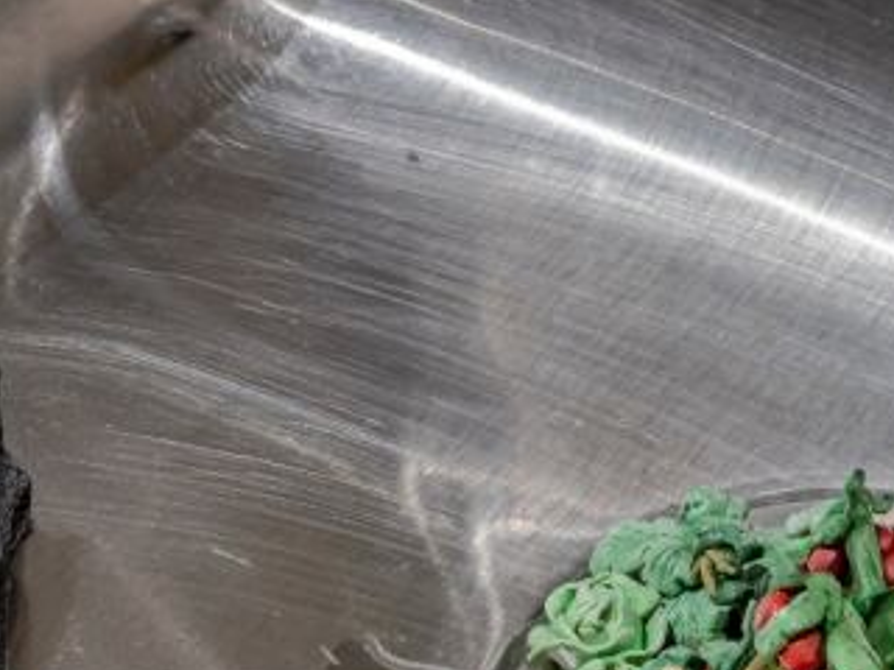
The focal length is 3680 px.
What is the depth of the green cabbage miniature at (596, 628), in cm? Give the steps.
Edges: (528, 636), (663, 610)
True size ≈ 2.8 cm
Size in the image = √((663 - 528)² + (636 - 610)²) = 137 px
Depth = focal length × true size / size in the image = 3680 × 2.8 / 137 = 75.2 cm
